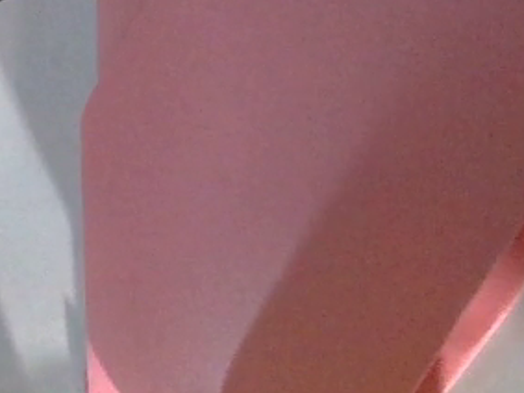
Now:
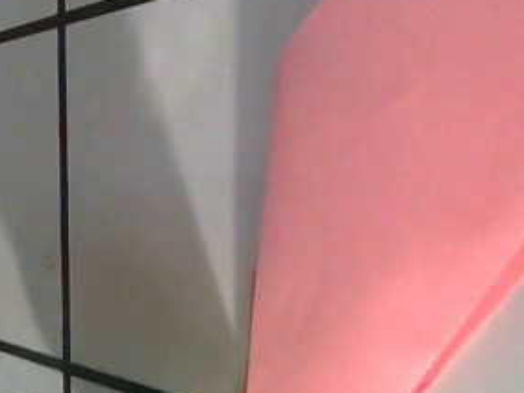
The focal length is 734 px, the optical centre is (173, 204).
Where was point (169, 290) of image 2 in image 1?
out of view
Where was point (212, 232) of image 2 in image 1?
[31, 340]
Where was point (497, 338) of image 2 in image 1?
out of view
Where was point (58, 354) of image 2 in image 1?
out of view
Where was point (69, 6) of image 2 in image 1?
out of view
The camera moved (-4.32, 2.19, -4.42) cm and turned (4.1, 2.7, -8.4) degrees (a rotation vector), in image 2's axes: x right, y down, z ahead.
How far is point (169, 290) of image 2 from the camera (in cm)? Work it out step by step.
Same point in image 1: out of view, so can't triangulate
Depth by eye ≈ 17.9 cm
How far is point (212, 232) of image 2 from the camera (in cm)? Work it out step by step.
Same point in image 1: (31, 340)
Lens distortion: small
Without the rotation = (31, 340) rotated by (-4.1, -2.7, 8.4) degrees = (-30, 371)
Disparity in x = -30 − 212 = -242 px
Pixels from centre = -30 − 173 = -203 px
Depth = (focal length × move right − pixels from centre × move ahead) ÷ disparity = (734 × (-4.32) − (-203) × (-4.42)) ÷ (-242) = (-3170.88 − 897.26) ÷ (-242) = -4068.14 ÷ (-242) = 16.8 cm
